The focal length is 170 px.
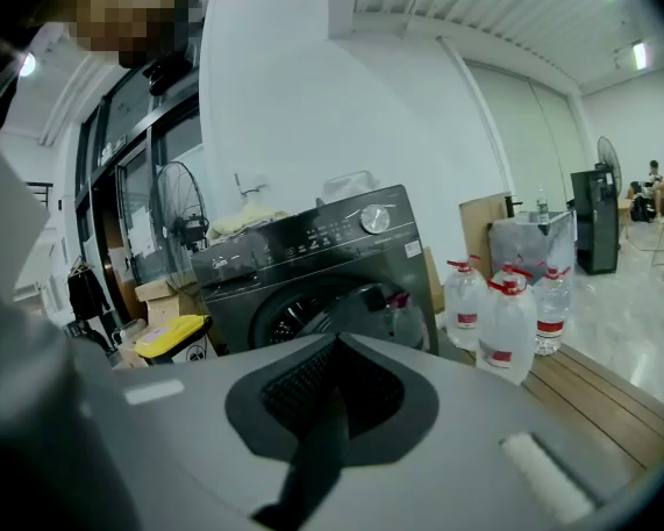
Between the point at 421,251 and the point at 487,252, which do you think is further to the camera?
the point at 487,252

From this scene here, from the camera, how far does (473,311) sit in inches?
30.15

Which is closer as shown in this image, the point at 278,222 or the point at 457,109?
the point at 278,222

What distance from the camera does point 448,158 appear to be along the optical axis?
1006 mm

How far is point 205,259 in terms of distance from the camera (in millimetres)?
411

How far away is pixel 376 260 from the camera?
1.287ft

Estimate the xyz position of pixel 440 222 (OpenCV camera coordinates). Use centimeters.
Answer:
(77.5, -30.0, 111.0)

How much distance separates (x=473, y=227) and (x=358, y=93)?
1.315 m

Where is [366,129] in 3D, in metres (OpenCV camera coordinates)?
(0.229, -0.913, 0.974)

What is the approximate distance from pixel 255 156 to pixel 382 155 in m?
0.860

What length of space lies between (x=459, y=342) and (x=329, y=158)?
1400 millimetres

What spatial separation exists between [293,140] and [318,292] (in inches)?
42.82

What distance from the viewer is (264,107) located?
0.927 metres

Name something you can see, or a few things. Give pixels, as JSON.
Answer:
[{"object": "water bottles", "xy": [509, 317]}]

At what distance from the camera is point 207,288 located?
0.432 meters

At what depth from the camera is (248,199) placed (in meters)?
1.074

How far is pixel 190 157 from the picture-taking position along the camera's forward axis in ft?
4.178

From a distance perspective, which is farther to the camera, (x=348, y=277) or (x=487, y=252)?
(x=487, y=252)
